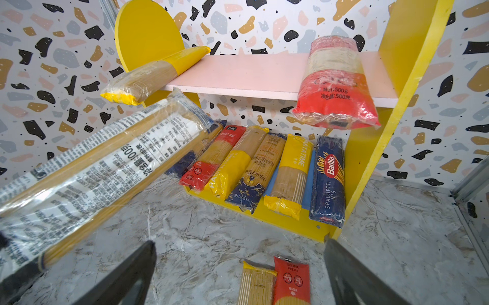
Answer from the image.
- To make the red-ended pack at (335, 102) as far from the camera as the red pack at (293, 288), which way would the red-ended pack at (335, 102) need to move, away from the camera or toward the camera?
- Away from the camera.
- If I tell someone to run a cable straight from the camera to one object, which needs more cable, the Barilla pack at (326, 212) or the red-ended pack at (335, 102)?
- The Barilla pack.
- Does a leftward nudge carry the red-ended pack at (335, 102) toward the centre or away from the centre of the image?
- Toward the centre.
